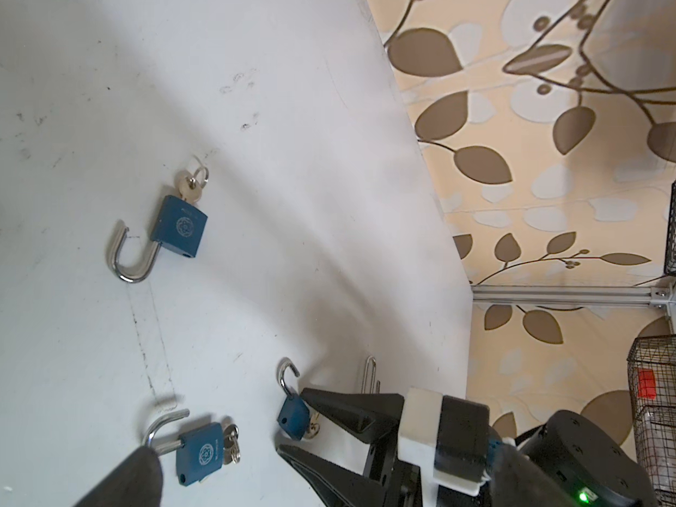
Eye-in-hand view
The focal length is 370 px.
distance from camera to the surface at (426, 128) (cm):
61.1
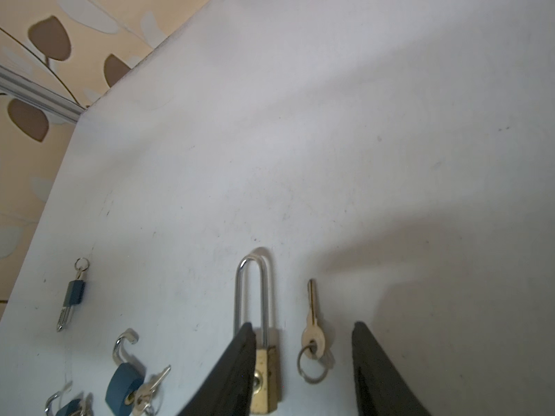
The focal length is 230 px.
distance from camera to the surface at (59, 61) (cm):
51.2
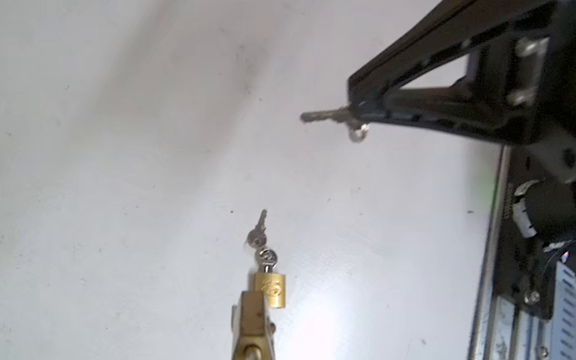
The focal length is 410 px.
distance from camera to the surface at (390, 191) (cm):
40.4
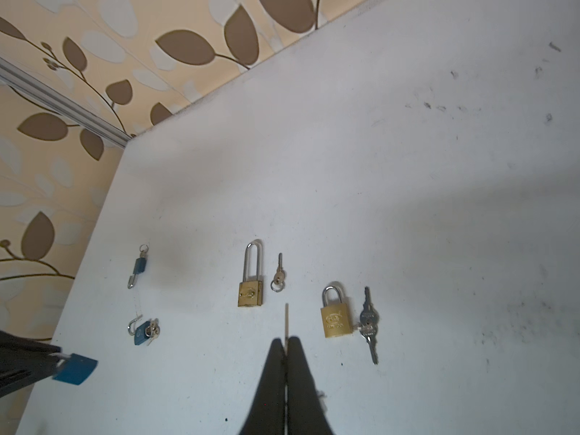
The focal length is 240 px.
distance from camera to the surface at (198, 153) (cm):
47.6
